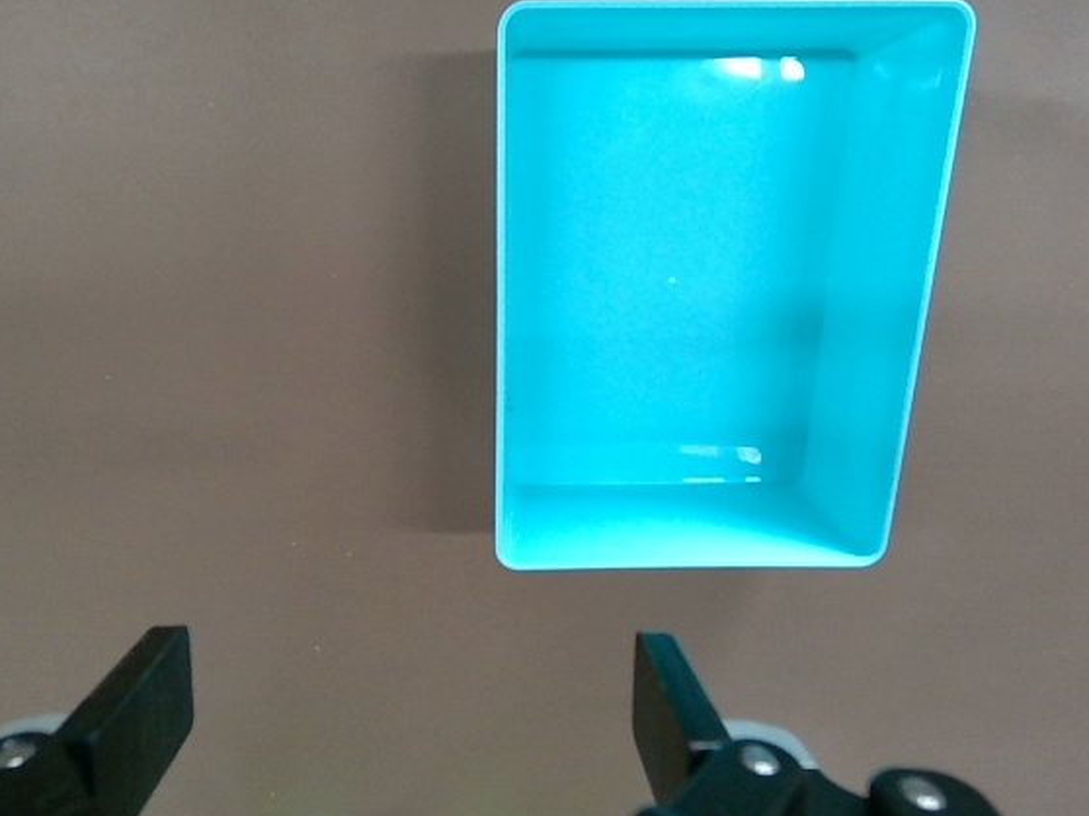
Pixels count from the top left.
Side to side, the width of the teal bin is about 25.7 cm.
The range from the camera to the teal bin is 49.7 cm.
